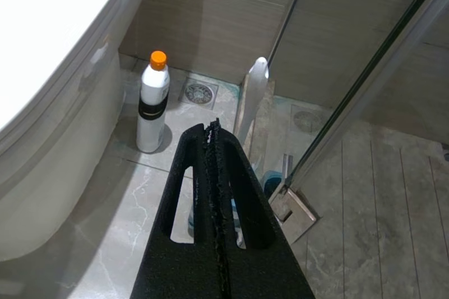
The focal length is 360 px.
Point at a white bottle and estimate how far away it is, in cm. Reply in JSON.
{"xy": [153, 104], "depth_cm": 75.4}
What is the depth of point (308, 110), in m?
1.030
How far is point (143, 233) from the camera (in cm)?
77.8
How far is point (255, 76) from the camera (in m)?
0.498
